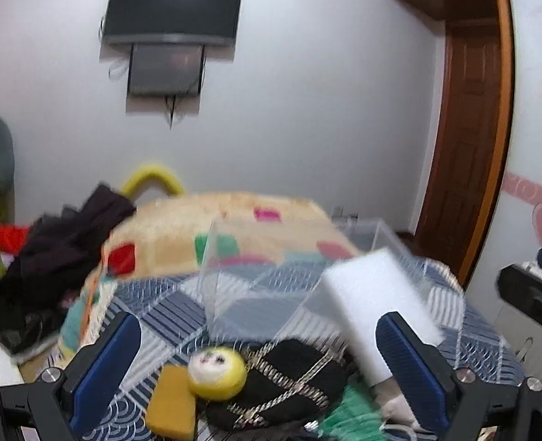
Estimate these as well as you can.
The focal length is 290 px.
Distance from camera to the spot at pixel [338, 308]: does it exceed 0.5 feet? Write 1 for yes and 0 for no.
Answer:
1
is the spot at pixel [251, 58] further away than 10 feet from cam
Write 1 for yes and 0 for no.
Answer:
0
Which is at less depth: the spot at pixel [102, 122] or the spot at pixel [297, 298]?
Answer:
The spot at pixel [297, 298]
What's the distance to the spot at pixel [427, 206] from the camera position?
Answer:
7.2 feet
